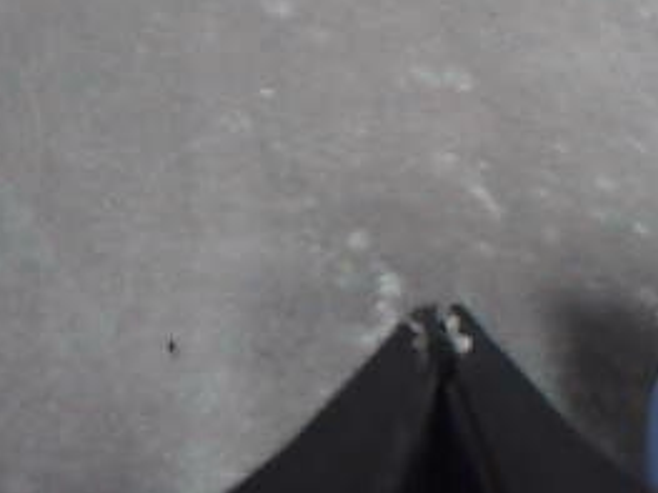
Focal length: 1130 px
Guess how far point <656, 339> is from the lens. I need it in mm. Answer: I'd say 431 mm.
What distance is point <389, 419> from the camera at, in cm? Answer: That's 10.3 cm.
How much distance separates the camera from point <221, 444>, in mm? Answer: Roughly 322 mm from the viewpoint.
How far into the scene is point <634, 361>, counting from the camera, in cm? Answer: 41.7 cm or so.
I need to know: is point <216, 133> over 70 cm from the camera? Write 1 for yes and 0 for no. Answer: 0
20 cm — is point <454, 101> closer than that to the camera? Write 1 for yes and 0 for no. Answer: 0
